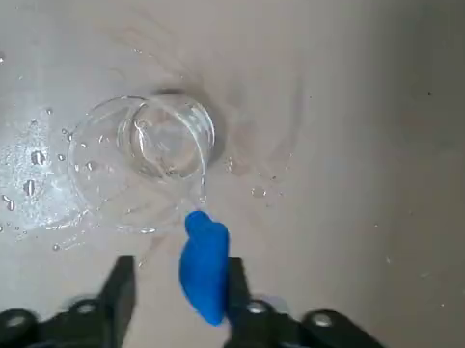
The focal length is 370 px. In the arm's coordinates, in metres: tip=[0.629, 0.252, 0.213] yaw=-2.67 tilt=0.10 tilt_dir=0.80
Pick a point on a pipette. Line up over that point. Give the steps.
Pipette: at (204, 264)
Where the gripper would land: (181, 274)
Error right in the image: about 0.012 m
Error up in the image: about 0.012 m
Image right, in the arm's axes = (cos(yaw), sin(yaw)) = (cos(-2.67), sin(-2.67)) = (-0.891, -0.454)
Image up, in the arm's axes = (-sin(yaw), cos(yaw)) = (0.454, -0.891)
Move = error right * image right + error up * image up = 0.012 * (-0.891, -0.454) + 0.012 * (0.454, -0.891) = (-0.005, -0.016) m
Target = tip + move = (0.629, 0.252) + (-0.005, -0.016) = (0.624, 0.236) m
Length of the move = sqrt((-0.005)^2 + (-0.016)^2) = 0.017 m
Lined up already (within 0.02 m)? 0.017 < 0.02, so yes
